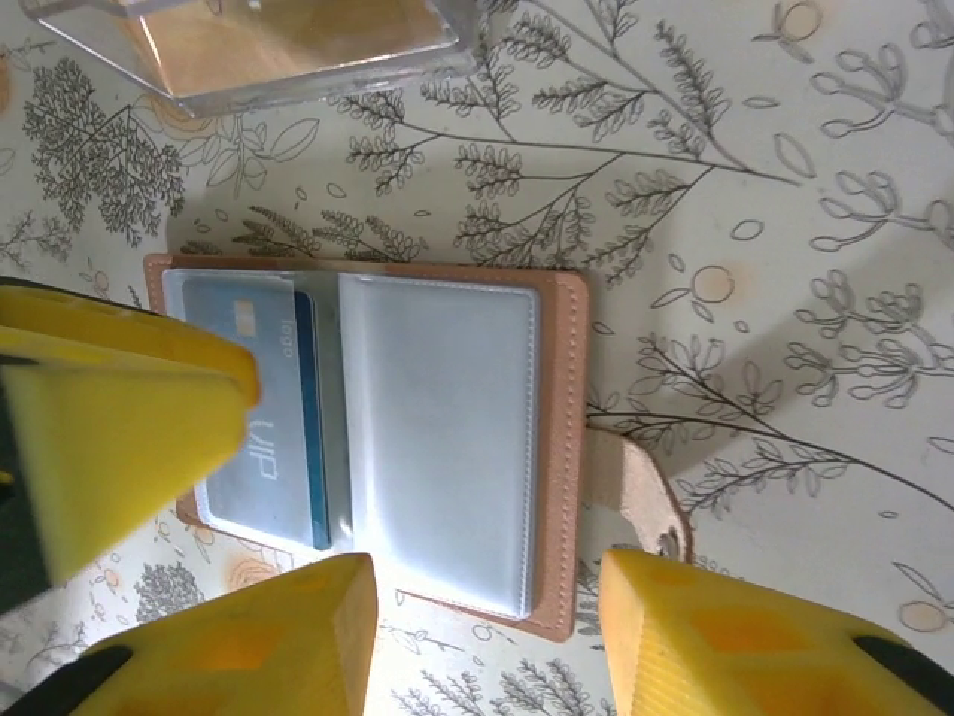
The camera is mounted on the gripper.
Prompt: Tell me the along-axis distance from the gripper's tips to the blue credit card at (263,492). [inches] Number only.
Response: 3.5

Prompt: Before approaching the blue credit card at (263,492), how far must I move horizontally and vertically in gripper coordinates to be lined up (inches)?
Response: 2.9 to the left, 2.1 down

